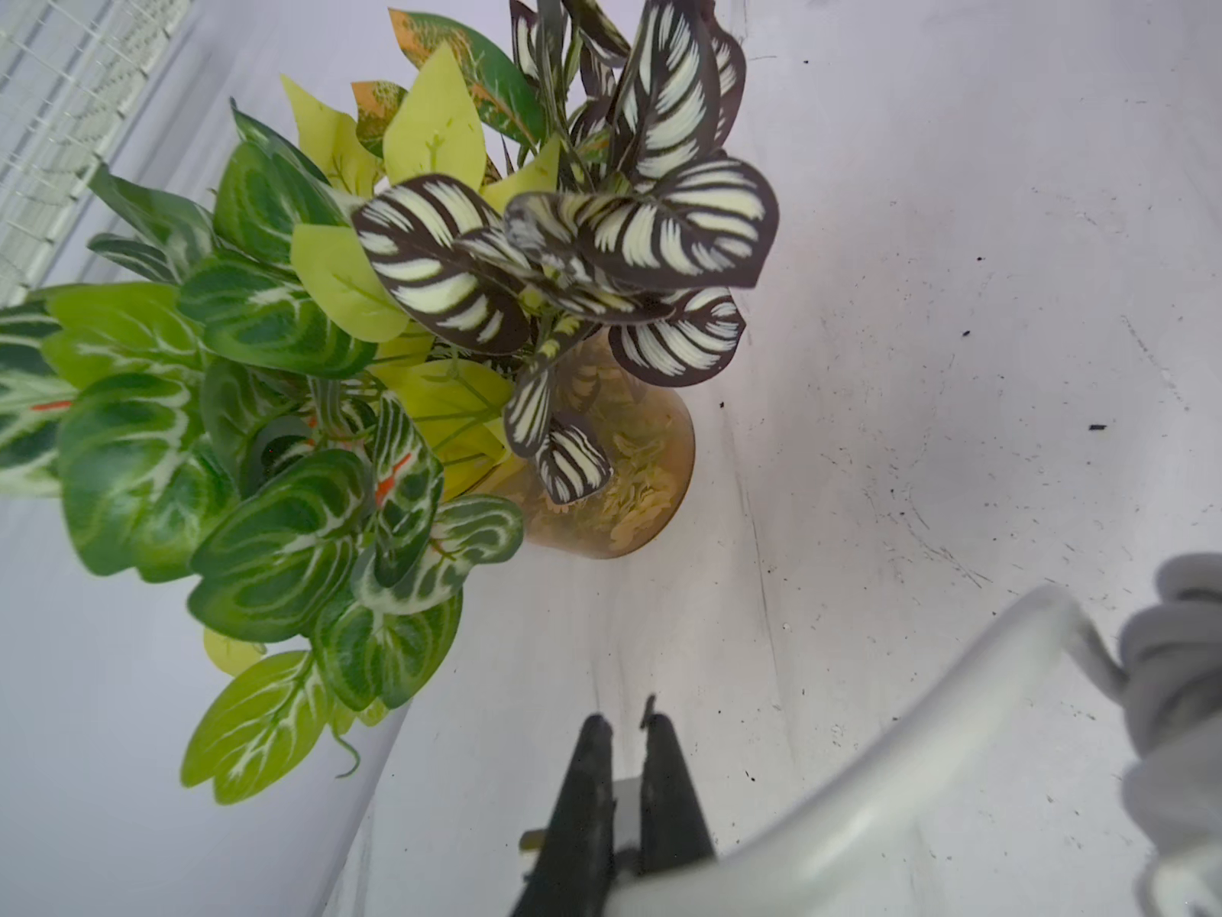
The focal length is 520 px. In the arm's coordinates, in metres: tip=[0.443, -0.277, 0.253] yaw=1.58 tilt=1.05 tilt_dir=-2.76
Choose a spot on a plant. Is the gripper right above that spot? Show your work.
Plant: pixel (260, 428)
Going straight down, the gripper lands at: (634, 743)
Offset right in the picture ~ -0.118 m
Offset up in the picture ~ 0.084 m
Picture right, in the arm's axes = (cos(yaw), sin(yaw)) = (cos(1.58), sin(1.58)) = (-0.009, 1.000)
Picture up, in the arm's axes = (-sin(yaw), cos(yaw)) = (-1.000, -0.009)
Move = offset right * picture right + offset up * picture up = -0.118 * (-0.009, 1.000) + 0.084 * (-1.000, -0.009) = (-0.083, -0.119) m
New position = tip + move = (0.443, -0.277) + (-0.083, -0.119) = (0.360, -0.396) m
Length of the move = sqrt((-0.083)**2 + (-0.119)**2) = 0.145 m
Lined up (within 0.02 m)? 0.145 >= 0.02, so no
